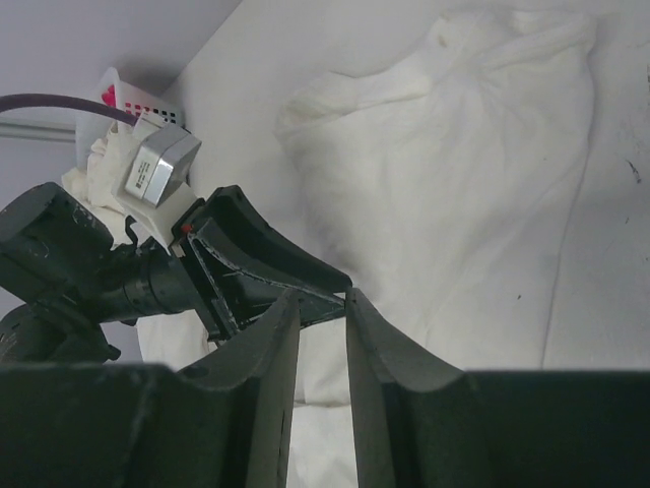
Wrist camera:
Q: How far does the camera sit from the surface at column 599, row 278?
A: 0.211 m
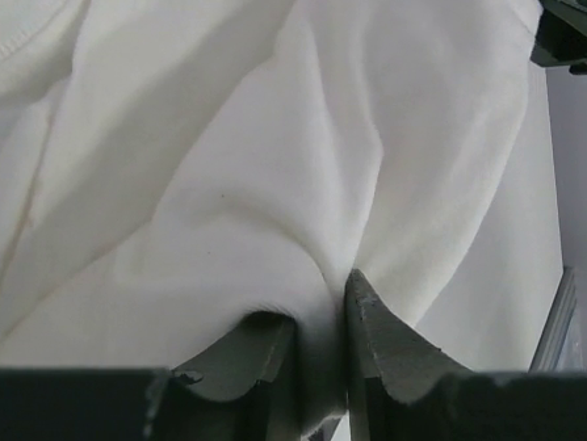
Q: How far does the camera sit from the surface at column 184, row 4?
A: 0.198 m
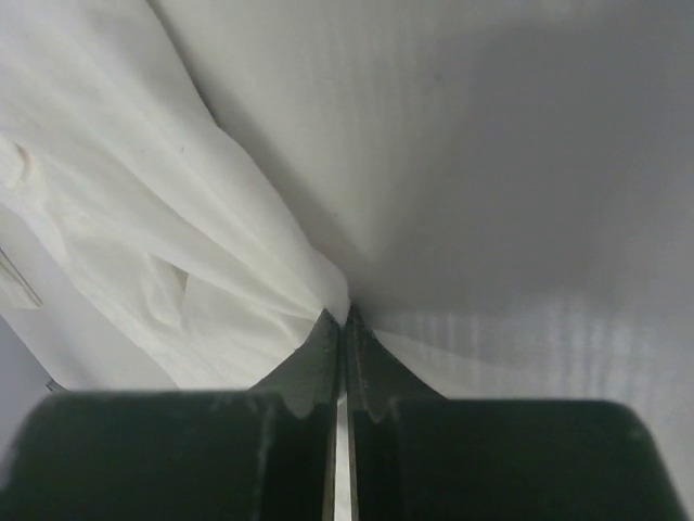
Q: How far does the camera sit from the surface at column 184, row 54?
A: 0.126 m
